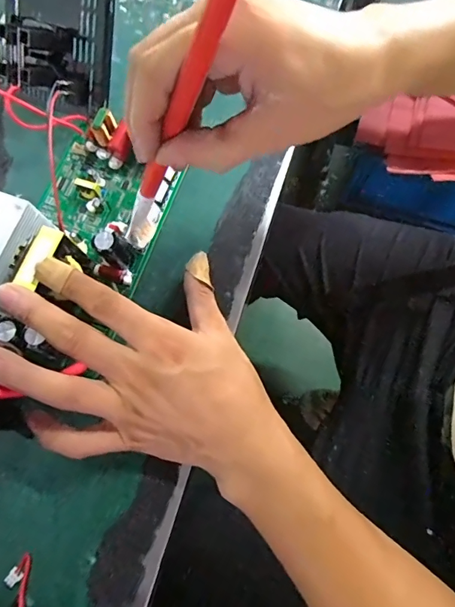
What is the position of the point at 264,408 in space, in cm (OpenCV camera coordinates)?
(2.3, 6.4, 26.1)

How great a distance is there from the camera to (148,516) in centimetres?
28.8

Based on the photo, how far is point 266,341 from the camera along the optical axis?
1.020 metres

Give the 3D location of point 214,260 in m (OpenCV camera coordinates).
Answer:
(-0.009, -0.033, 0.319)

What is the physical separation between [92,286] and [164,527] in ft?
0.529

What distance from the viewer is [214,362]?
0.255 metres

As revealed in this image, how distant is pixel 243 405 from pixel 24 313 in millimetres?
136

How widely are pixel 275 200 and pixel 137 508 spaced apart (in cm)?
23.6

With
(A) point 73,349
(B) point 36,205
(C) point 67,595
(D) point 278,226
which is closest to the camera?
(A) point 73,349

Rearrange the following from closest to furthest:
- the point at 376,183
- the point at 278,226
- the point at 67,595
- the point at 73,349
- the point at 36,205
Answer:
the point at 73,349 < the point at 67,595 < the point at 36,205 < the point at 278,226 < the point at 376,183

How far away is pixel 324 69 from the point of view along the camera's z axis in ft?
0.560

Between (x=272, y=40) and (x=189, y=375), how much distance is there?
0.575 feet

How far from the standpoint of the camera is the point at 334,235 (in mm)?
515

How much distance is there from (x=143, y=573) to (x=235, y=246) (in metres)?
0.224

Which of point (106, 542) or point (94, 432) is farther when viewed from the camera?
point (106, 542)

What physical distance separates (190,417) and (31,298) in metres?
0.114

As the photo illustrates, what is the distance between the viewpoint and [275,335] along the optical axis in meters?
1.019

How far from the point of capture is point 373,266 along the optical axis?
47.6 centimetres

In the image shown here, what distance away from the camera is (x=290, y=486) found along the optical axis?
0.826ft

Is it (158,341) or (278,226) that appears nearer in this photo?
(158,341)

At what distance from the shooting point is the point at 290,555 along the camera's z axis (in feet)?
0.843

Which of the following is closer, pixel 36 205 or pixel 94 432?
pixel 94 432

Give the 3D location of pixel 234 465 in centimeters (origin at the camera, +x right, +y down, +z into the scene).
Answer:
(0.5, 9.6, 25.9)
